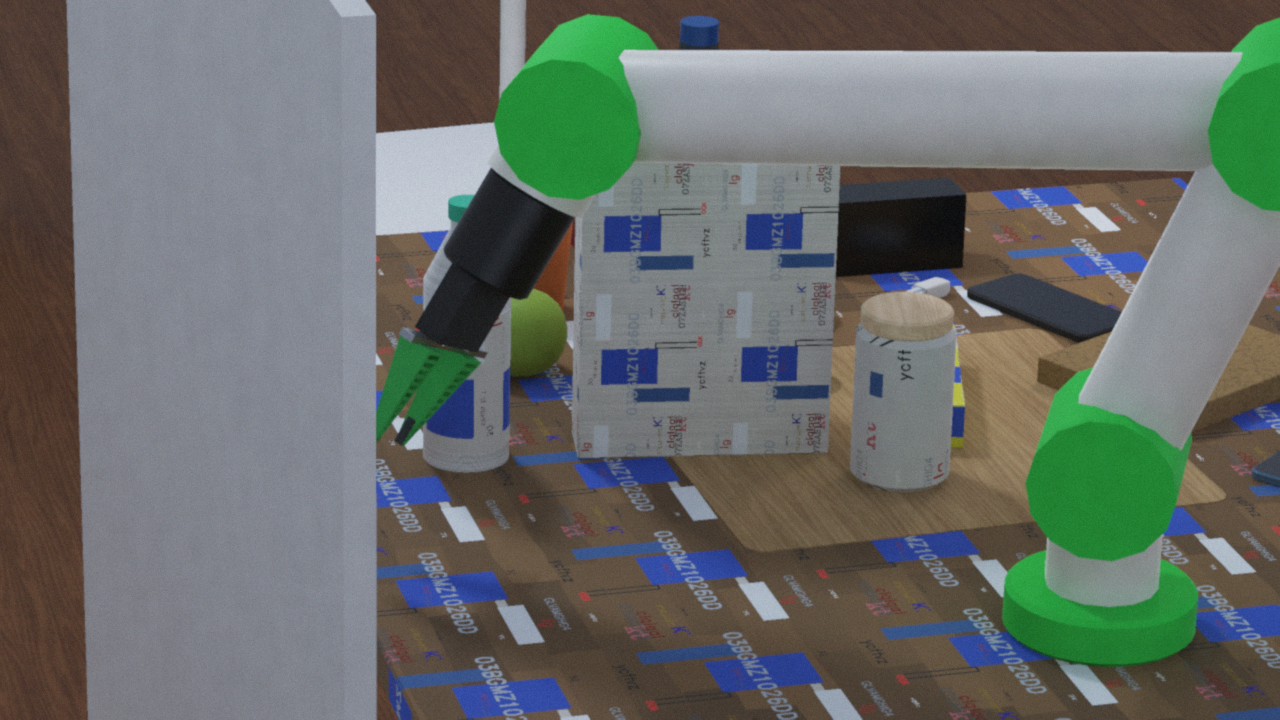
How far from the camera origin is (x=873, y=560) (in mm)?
3035

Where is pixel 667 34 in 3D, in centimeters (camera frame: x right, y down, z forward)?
(4.4, -51.6, 652.2)

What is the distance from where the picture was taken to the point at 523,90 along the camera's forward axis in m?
2.906

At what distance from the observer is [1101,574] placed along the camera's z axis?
2.878 metres

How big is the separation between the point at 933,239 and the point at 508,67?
1.083 metres

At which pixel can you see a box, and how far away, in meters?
(705, 311), 3.165 meters

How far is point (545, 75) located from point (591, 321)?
0.312 m

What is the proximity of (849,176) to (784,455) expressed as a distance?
2712 mm

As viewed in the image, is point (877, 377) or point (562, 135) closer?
point (562, 135)

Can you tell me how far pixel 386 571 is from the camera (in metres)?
2.998

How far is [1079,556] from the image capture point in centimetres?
285.8

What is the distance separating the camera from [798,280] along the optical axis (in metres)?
3.164

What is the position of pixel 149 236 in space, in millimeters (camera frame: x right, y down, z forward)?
(-376, -95, 3157)

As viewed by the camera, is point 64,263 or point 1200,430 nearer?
point 1200,430

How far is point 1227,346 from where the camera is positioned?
2815 millimetres

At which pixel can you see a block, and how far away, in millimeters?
(900, 227), 3590 millimeters

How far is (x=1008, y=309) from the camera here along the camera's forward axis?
351.2 cm

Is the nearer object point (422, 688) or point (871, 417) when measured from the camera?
point (422, 688)

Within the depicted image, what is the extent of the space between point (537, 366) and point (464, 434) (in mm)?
189
